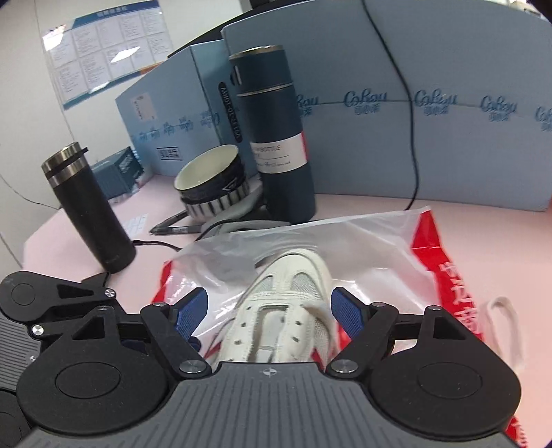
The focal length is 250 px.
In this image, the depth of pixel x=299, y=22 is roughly 23.7 cm.
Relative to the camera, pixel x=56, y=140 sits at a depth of 140.2 cm.
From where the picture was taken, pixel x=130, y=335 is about 8.2 cm away.
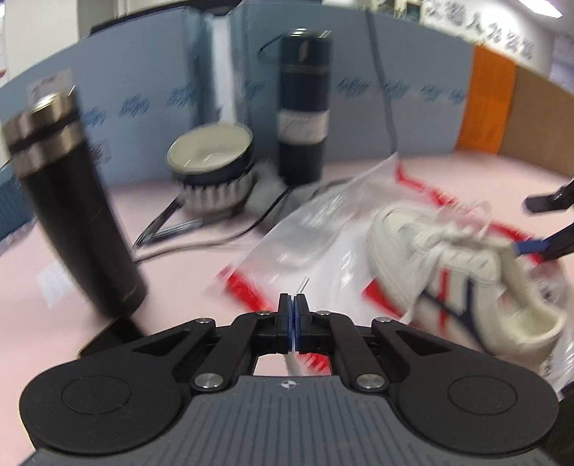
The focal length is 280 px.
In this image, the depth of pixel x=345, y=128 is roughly 44.3 cm.
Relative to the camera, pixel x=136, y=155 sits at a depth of 41.2 cm.
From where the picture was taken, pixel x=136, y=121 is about 37.4 cm away.
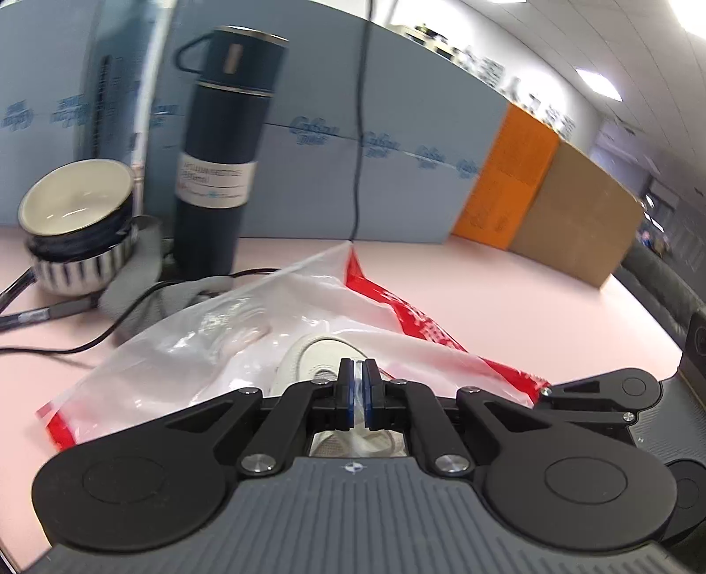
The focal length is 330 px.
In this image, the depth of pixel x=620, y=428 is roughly 12.8 cm.
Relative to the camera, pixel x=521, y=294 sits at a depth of 53.1 cm.
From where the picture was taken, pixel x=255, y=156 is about 25.7 cm away.
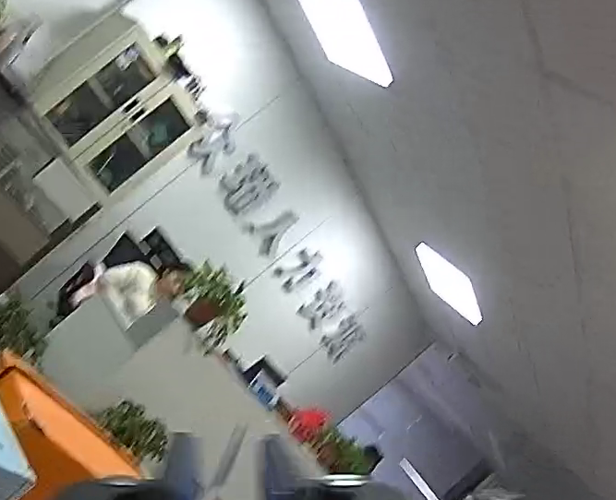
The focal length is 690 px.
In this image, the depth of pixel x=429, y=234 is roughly 478.1 cm.
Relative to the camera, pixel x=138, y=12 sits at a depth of 391.2 cm.
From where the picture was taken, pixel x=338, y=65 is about 405.2 cm away.
